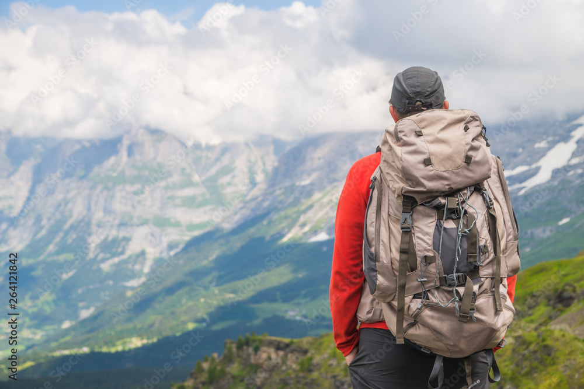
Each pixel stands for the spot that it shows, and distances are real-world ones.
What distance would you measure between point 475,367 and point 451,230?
1.60m

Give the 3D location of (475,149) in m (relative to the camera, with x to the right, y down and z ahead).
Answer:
(1.84, -0.45, 4.39)

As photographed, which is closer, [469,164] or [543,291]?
[469,164]

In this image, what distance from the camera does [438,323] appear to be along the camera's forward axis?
14.1 feet

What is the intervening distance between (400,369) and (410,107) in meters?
2.89

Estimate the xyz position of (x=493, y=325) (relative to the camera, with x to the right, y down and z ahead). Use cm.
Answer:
(199, 130, 432)

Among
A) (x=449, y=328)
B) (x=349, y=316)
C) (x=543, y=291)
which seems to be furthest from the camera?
(x=543, y=291)

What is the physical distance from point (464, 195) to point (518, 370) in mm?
30428

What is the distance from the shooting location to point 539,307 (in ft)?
179

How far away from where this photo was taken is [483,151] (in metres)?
4.34

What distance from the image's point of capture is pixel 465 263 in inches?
171

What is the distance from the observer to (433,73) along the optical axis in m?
5.04

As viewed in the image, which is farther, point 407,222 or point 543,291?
point 543,291

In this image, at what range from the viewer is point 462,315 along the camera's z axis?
4258 millimetres

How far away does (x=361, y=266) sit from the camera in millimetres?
5016

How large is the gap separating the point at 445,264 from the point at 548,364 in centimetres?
2730

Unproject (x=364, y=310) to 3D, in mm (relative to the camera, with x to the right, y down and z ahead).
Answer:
(828, 1335, 5008)

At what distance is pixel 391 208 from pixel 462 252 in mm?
807

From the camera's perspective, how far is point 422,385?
15.6ft

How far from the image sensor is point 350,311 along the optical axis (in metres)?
5.09

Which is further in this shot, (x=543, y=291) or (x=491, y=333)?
(x=543, y=291)

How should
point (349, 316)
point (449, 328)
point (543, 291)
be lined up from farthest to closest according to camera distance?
point (543, 291) > point (349, 316) > point (449, 328)

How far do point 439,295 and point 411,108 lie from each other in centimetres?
209
